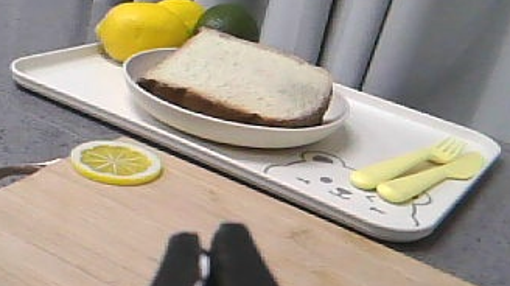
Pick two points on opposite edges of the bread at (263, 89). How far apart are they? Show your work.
True size ≈ 13.7 cm
Edges: (167, 58), (326, 109)
Size in the image = √((326 - 167)² + (109 - 58)²) = 167 px
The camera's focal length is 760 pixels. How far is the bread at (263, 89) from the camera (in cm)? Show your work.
Depth = focal length × true size / size in the image = 760 × 13.7 / 167 = 62.3 cm
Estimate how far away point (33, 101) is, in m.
0.623
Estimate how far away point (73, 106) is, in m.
0.613
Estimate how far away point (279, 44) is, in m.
0.862
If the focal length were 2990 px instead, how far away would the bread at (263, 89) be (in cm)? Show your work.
Depth = focal length × true size / size in the image = 2990 × 13.7 / 167 = 245.3 cm
